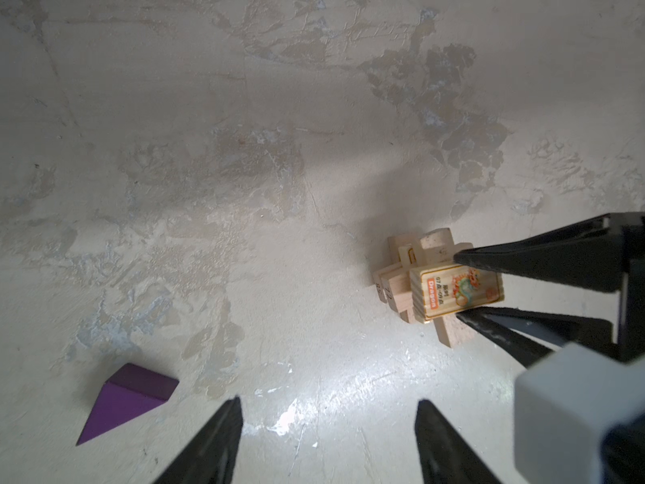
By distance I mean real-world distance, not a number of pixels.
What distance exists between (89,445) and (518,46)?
0.527 metres

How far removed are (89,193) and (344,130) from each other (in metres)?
0.211

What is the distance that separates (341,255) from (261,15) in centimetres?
21.1

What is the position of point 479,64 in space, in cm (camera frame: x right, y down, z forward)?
(16.8, -17.7, 28.0)

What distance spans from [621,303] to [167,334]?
271 millimetres

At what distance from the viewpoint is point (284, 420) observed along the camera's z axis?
236mm

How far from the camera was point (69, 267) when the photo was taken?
20.7 cm

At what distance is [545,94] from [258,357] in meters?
0.399

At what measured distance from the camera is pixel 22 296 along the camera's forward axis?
0.662 feet

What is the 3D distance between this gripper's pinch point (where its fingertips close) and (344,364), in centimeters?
16.2

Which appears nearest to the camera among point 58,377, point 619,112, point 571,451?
point 571,451

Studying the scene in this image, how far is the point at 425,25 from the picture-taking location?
268mm

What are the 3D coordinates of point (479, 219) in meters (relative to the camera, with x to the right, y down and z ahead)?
(0.163, -0.022, 0.277)

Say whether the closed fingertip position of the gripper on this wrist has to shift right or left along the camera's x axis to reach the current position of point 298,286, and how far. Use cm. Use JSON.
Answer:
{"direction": "left", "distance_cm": 2.3}

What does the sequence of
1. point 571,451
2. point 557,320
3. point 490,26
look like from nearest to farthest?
point 571,451 → point 557,320 → point 490,26

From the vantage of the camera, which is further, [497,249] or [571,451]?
[497,249]

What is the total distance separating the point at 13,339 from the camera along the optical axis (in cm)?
20.1

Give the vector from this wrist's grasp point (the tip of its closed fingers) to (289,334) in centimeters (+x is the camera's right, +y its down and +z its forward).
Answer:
(-3.0, 2.6, 14.2)

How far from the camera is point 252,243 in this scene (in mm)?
233

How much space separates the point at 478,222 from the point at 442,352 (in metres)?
0.129

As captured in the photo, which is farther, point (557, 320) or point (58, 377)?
point (58, 377)

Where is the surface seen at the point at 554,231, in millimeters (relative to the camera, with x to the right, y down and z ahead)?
(134, -6, 153)

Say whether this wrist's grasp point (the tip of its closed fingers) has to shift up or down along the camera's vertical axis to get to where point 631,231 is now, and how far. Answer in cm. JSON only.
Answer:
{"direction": "up", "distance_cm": 5.2}

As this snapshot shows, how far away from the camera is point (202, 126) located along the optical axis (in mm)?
226

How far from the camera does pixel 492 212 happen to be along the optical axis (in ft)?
0.919

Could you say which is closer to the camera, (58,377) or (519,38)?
(58,377)

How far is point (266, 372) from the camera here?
234mm
